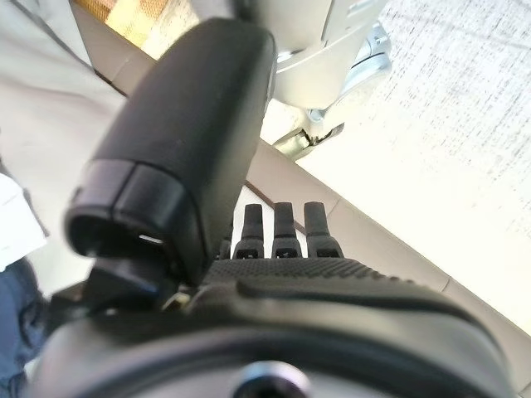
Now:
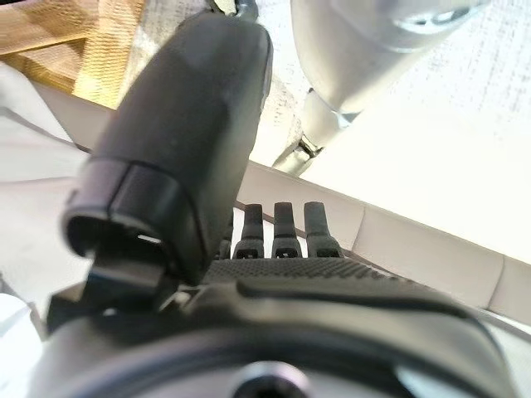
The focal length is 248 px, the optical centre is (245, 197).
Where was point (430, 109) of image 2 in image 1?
[453, 131]
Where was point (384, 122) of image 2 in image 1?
[404, 132]
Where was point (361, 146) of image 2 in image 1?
[373, 149]
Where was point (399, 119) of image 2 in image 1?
[419, 133]
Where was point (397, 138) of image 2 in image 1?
[411, 152]
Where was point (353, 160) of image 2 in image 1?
[361, 161]
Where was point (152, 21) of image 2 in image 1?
out of view
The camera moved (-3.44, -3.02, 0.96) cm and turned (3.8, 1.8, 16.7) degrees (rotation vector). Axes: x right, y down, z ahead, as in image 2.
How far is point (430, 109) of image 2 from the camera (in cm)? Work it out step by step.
Match in image 1: (453, 131)
Lens distortion: small
Without the rotation = (453, 131) rotated by (-3.8, -1.8, -16.7) degrees = (412, 97)
Disparity in x = 412 − 430 = -18 px
Pixels from centre = 412 − 245 = 167 px
Depth = (focal length × move right − pixels from centre × move ahead) / disparity = (248 × (-3.44) − 167 × 0.96) / (-18) = (-853.12 − 160.32) / (-18) = -1013.44 / (-18) = 56.3 cm
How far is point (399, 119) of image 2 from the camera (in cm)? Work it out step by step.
Match in image 1: (419, 133)
Lens distortion: small
Without the rotation = (419, 133) rotated by (-3.8, -1.8, -16.7) degrees = (382, 107)
Disparity in x = 382 − 399 = -17 px
Pixels from centre = 382 − 245 = 137 px
Depth = (focal length × move right − pixels from centre × move ahead) / disparity = (248 × (-3.44) − 137 × 0.96) / (-17) = (-853.12 − 131.52) / (-17) = -984.64 / (-17) = 57.9 cm
